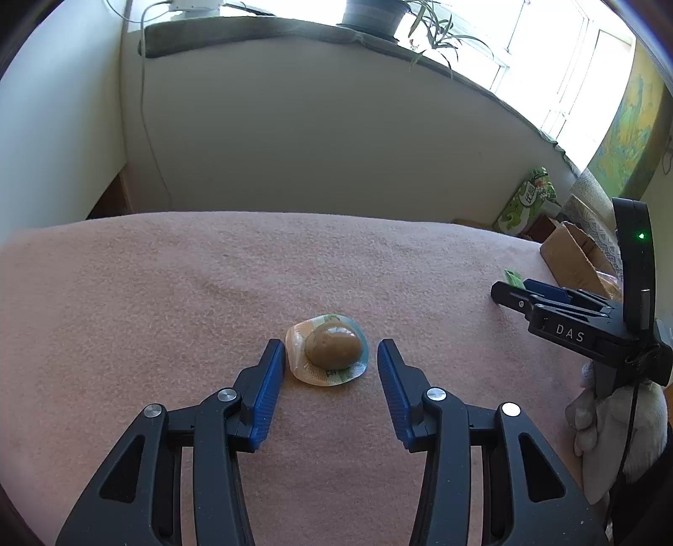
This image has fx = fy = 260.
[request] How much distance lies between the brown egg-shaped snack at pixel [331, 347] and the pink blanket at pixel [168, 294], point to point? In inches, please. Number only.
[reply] 3.8
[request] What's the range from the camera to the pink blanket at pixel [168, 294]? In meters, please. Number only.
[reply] 0.128
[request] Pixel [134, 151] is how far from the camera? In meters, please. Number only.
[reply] 0.394
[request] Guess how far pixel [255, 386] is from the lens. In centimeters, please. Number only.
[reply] 8.3
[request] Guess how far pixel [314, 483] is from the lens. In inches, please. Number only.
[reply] 3.5
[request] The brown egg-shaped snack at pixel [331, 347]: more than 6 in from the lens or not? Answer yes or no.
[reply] No.
